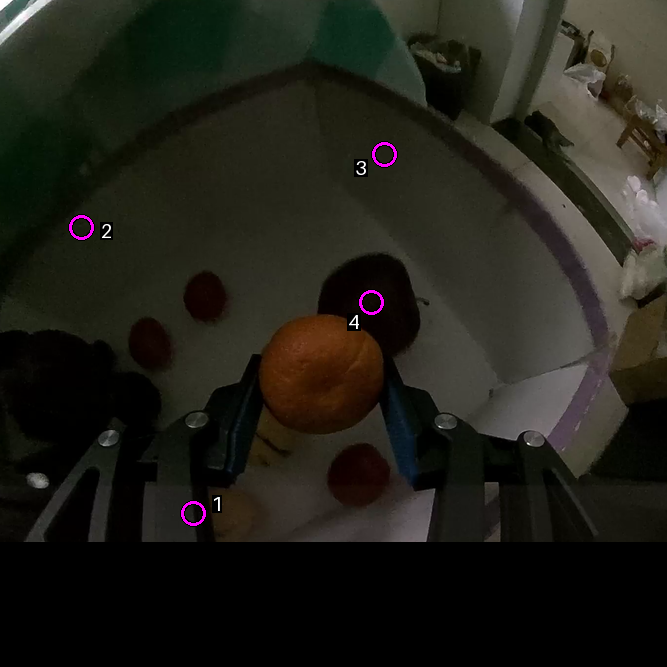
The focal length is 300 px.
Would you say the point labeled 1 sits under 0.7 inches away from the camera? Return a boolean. false
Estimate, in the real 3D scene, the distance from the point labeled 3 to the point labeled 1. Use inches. 7.8 inches
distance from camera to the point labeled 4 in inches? 6.0 inches
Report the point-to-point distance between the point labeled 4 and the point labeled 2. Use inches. 7.9 inches
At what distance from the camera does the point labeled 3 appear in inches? 7.3 inches
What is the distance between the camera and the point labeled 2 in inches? 6.1 inches
